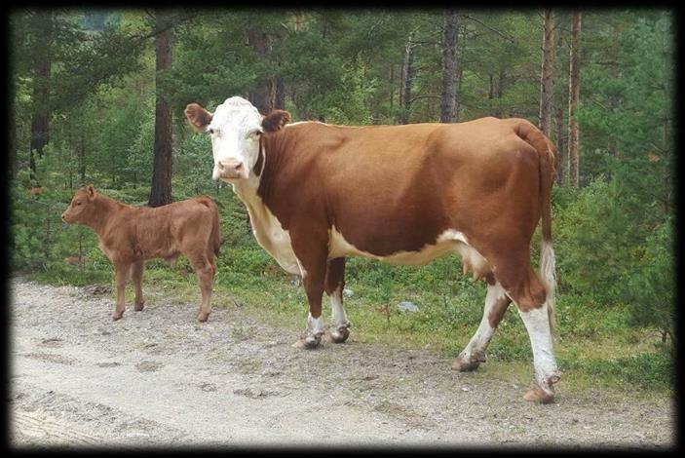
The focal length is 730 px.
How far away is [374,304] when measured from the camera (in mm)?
11219

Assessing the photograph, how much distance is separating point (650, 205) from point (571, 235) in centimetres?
375

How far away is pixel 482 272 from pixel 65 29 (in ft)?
44.4

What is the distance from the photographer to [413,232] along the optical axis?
669 cm

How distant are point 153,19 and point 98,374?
11.3 metres

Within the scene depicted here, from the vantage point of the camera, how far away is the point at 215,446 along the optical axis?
5238 millimetres

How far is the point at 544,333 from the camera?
6.10 meters

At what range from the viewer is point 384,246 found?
6938 millimetres

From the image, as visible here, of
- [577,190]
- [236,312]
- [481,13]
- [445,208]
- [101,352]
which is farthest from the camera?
[481,13]

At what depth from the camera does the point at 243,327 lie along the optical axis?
897 cm

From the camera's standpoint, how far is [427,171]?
257 inches

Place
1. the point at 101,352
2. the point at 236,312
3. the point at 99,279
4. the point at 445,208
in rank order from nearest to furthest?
the point at 445,208
the point at 101,352
the point at 236,312
the point at 99,279

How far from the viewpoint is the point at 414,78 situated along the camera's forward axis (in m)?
33.5

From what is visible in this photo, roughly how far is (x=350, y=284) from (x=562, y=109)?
2090 centimetres

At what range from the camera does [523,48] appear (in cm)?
2692

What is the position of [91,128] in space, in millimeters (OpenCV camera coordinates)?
(-8954, -3592, 26172)

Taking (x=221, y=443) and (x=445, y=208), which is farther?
(x=445, y=208)

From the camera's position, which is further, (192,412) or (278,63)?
(278,63)

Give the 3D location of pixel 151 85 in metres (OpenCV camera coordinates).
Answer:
(-11.24, -8.46, 43.25)

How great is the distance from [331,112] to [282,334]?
1131cm

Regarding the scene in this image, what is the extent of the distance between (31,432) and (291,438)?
2008mm

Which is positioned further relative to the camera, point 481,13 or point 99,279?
point 481,13

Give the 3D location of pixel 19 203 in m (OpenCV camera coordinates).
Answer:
(-5.45, -0.44, 12.41)
